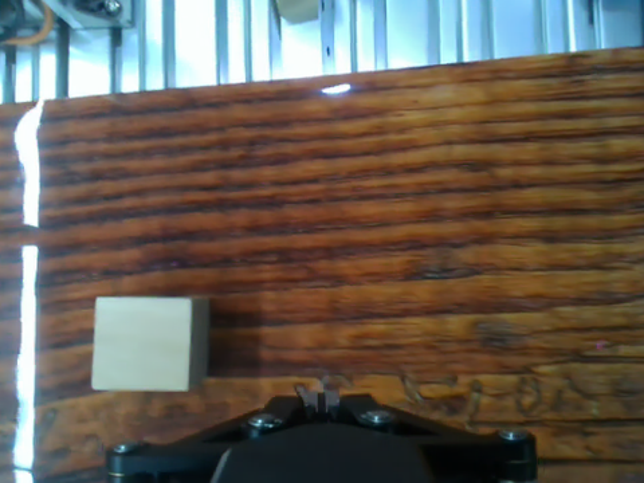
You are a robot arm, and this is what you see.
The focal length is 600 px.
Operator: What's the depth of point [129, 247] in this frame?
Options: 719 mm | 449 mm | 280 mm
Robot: 449 mm
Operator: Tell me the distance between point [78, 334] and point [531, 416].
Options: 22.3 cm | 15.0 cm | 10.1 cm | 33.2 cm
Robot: 33.2 cm
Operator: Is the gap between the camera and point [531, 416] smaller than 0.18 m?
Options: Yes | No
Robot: No
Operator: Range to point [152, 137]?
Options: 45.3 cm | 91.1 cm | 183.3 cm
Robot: 45.3 cm
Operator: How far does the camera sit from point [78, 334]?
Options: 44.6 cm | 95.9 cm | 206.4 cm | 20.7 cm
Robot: 44.6 cm
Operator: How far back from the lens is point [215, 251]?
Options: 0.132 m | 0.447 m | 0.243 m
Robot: 0.447 m
